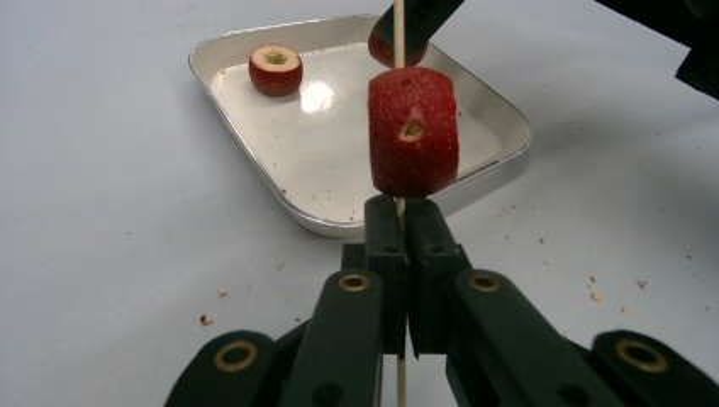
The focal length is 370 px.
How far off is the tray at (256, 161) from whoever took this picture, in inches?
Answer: 6.0 in
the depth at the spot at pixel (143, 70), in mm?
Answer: 207 mm
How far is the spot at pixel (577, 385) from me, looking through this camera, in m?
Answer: 0.046 m
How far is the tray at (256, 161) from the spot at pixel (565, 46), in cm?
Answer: 31.8 cm
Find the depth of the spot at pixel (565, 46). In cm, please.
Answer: 33.2 cm
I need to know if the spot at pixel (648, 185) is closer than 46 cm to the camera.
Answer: yes
